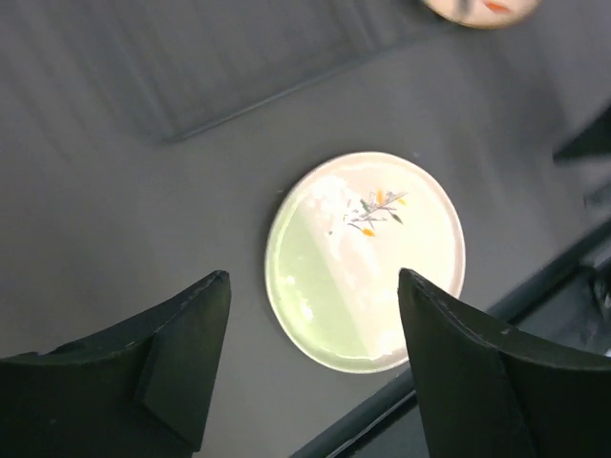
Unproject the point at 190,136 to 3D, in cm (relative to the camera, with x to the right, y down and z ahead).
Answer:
(-10.0, -7.7, 31.0)

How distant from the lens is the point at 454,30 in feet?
1.272

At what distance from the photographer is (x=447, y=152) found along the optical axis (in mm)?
392

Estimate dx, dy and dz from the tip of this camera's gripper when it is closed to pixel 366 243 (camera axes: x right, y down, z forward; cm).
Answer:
(5.3, -0.5, 21.3)

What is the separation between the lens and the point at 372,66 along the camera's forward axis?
360 millimetres

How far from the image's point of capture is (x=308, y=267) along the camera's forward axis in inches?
13.51

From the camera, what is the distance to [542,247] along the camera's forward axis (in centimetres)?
44.2

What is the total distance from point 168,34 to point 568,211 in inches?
18.83

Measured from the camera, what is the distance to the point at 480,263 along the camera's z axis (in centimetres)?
41.3

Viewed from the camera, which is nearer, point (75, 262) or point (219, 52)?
point (75, 262)

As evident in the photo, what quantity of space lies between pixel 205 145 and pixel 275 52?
4.12 inches

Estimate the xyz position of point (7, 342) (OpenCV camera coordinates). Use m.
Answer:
(-0.227, 0.084, 0.276)

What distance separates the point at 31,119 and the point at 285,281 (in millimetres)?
233

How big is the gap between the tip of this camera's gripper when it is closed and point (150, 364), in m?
0.079

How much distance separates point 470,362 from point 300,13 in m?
0.341

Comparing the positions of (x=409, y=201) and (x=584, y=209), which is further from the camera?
(x=584, y=209)

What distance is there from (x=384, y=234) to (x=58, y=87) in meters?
0.299

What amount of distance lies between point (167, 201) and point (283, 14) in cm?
19.4

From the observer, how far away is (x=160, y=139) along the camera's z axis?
303 millimetres

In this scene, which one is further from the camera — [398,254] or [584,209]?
[584,209]

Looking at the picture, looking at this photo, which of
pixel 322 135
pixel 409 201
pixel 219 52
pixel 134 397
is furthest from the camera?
pixel 409 201

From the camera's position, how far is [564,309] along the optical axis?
45.2 cm

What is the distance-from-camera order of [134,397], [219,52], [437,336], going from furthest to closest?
[219,52] → [437,336] → [134,397]

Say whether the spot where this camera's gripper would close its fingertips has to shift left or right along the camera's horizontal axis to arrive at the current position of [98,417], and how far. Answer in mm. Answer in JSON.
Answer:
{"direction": "left", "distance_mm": 36}

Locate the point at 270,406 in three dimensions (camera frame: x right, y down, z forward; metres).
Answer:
(-0.037, 0.164, 0.343)

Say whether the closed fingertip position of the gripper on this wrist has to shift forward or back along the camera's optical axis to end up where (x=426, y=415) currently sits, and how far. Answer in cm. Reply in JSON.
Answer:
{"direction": "back", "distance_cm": 3.8}

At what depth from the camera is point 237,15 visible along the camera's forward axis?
0.317 metres
